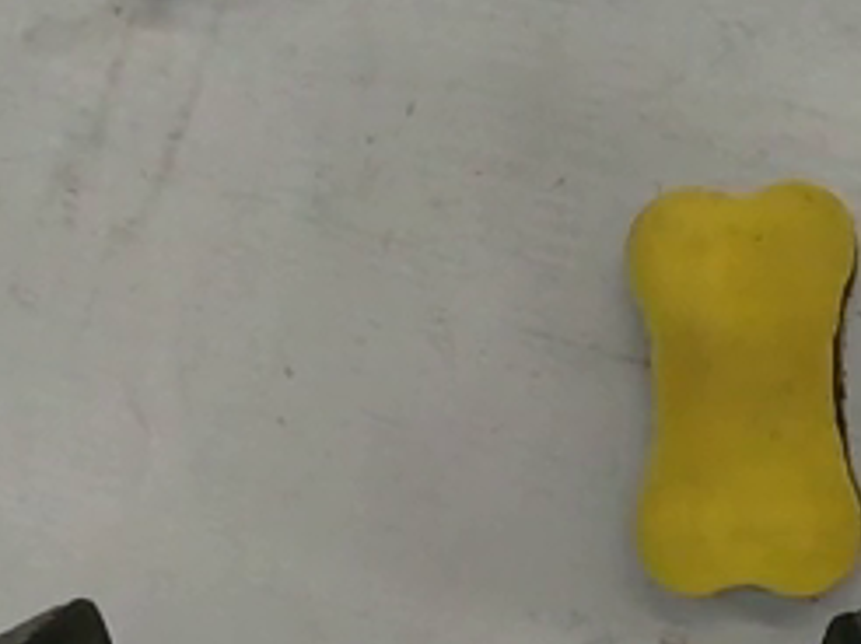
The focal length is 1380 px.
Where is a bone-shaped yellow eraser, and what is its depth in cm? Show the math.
Location: (740, 281)
Endpoints: (740, 198), (750, 583)
Size in the image = √((750 − 740)² + (583 − 198)²) = 385 px
True size ≈ 6.7 cm
Distance = focal length × true size ÷ size in the image = 1380 × 6.7 ÷ 385 = 24.0 cm
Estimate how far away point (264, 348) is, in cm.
28.5
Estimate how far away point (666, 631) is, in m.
0.27
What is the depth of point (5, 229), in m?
0.30
